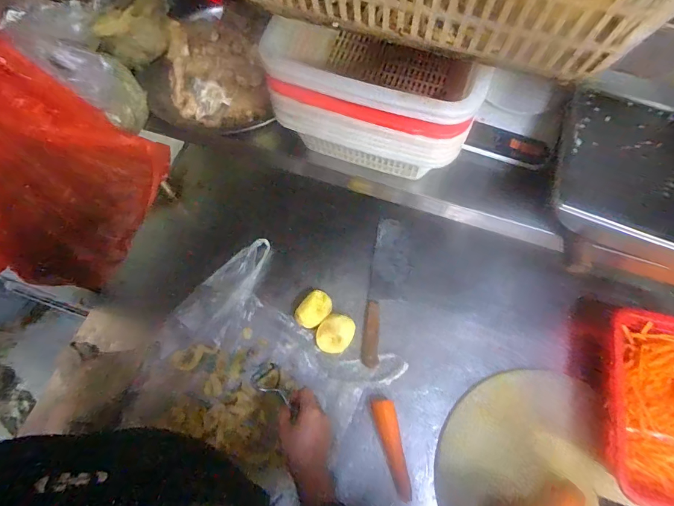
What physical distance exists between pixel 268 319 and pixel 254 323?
1.07 inches

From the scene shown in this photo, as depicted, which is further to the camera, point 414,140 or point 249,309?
point 249,309

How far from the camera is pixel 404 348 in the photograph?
725 millimetres

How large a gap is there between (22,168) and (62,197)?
44 millimetres

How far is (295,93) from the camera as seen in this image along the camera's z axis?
1.299ft

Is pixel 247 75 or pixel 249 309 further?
pixel 249 309

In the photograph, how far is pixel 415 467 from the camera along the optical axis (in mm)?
655

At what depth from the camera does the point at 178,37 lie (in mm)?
519

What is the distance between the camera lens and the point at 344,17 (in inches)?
8.95

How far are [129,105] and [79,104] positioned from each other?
0.083 metres

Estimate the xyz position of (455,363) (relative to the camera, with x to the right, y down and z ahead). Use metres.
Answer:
(0.219, 0.205, 0.717)

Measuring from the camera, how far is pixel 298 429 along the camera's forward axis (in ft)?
1.748

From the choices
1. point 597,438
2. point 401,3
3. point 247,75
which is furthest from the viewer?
point 597,438

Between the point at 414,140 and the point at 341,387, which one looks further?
the point at 341,387

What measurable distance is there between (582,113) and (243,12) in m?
0.499

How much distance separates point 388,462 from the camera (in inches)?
25.64

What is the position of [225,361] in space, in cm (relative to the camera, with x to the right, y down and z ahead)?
(-20.0, 19.5, 69.3)

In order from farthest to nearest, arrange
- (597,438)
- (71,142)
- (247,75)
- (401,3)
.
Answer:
(597,438)
(247,75)
(71,142)
(401,3)

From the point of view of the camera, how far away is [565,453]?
2.124ft

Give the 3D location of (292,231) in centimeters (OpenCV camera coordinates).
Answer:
(-8.8, -4.3, 77.3)

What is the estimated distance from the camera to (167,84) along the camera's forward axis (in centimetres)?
54.0

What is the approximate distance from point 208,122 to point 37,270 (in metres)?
0.274

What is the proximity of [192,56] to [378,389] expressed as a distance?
0.607 m
